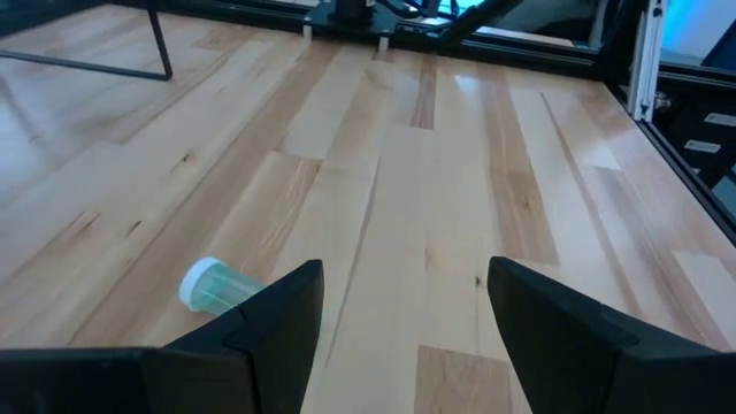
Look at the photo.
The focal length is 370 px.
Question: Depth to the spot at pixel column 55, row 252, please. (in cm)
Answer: 20.9 centimetres

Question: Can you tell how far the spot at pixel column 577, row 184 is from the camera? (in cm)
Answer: 31.6 centimetres

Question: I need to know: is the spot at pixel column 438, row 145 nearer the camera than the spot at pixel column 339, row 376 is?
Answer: No

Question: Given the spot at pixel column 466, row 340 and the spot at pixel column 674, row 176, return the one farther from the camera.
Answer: The spot at pixel column 674, row 176

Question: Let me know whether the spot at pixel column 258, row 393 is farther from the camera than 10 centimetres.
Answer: No

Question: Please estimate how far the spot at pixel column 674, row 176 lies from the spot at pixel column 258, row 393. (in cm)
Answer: 41.5 centimetres

